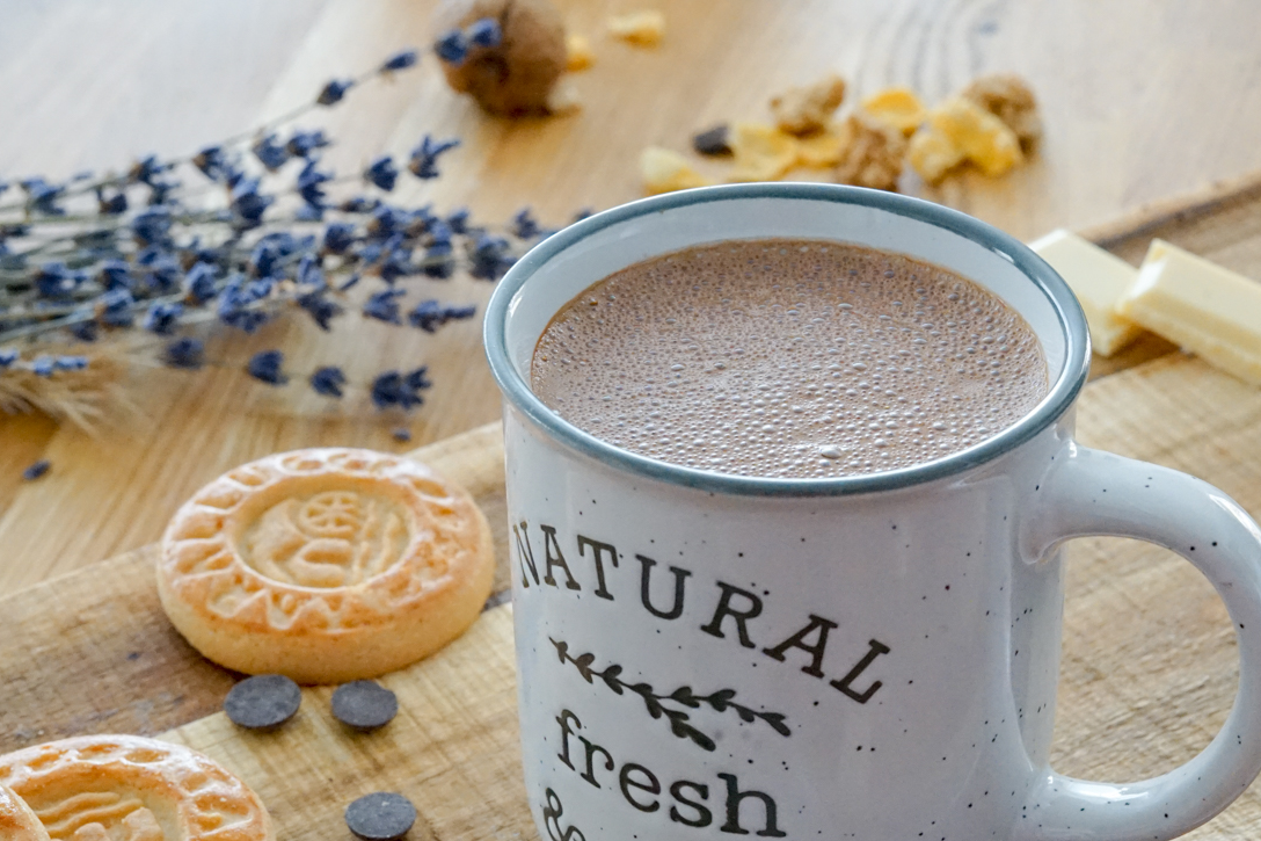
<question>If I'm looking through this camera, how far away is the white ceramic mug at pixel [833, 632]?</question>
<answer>361 mm</answer>
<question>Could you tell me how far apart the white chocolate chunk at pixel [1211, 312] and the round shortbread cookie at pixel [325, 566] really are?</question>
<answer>170 mm</answer>
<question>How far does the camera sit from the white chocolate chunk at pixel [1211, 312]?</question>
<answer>512 mm</answer>
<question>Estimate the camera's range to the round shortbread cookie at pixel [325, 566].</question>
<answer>452 mm</answer>
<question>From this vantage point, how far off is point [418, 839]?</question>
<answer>423 mm</answer>
